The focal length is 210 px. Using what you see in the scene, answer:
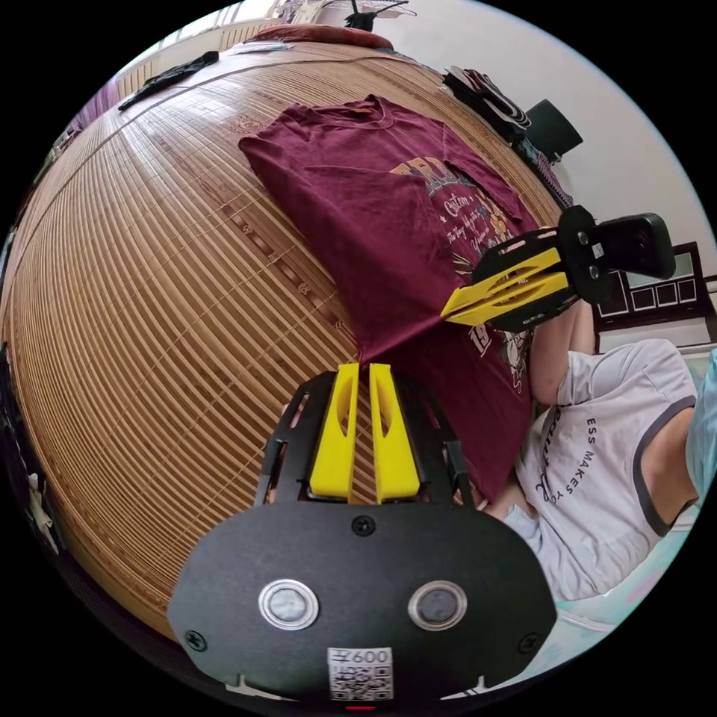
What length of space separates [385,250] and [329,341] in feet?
0.498

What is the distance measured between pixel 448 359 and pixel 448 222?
258 mm

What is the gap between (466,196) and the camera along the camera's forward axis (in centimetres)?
36.0

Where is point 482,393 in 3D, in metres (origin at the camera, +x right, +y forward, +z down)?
(0.219, 0.344, 0.053)

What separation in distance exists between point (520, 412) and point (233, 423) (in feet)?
1.780

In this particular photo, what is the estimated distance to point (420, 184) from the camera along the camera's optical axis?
0.996 ft

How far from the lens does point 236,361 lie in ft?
0.715

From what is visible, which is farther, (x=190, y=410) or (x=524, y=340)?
(x=524, y=340)

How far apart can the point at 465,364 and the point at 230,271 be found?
14.70 inches

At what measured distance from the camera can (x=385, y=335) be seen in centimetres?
27.7

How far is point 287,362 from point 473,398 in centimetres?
30.4

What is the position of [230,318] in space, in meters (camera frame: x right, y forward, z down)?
(-0.156, 0.216, -0.055)

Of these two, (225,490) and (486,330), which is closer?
(225,490)

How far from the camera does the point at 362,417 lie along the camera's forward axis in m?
0.265

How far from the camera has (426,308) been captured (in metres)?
0.289

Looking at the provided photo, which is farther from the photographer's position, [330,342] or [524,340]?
[524,340]

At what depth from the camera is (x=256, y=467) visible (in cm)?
21.9

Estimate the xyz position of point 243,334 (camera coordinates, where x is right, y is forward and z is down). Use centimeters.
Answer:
(-13.9, 22.2, -3.5)

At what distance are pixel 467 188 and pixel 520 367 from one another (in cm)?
44.6

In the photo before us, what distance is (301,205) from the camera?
0.783 ft

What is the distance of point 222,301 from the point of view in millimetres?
213
